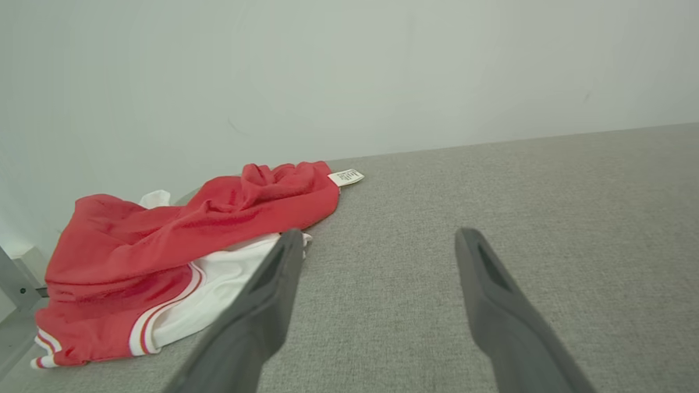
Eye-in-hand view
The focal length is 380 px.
proximity winner the spot at pixel <42, 347> vs the spot at pixel <312, 101> ... The spot at pixel <42, 347>
nearer the camera, the spot at pixel <445, 161> or the spot at pixel <469, 125> ... The spot at pixel <445, 161>
the spot at pixel <448, 227>/the spot at pixel <569, 298> farther from lens ... The spot at pixel <448, 227>
